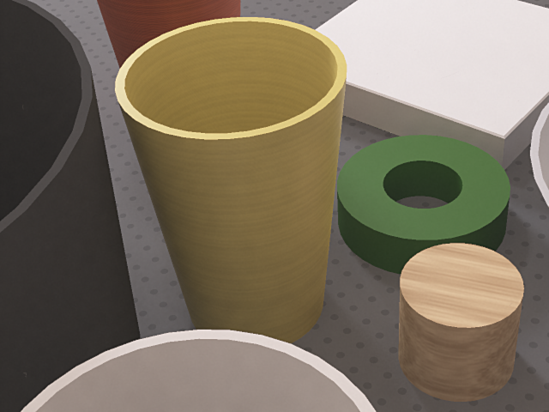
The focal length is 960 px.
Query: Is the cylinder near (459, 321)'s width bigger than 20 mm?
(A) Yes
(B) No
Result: A
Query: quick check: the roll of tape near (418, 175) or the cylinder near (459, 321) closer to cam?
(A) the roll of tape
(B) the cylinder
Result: B
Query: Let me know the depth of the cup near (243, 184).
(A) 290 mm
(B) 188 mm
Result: A
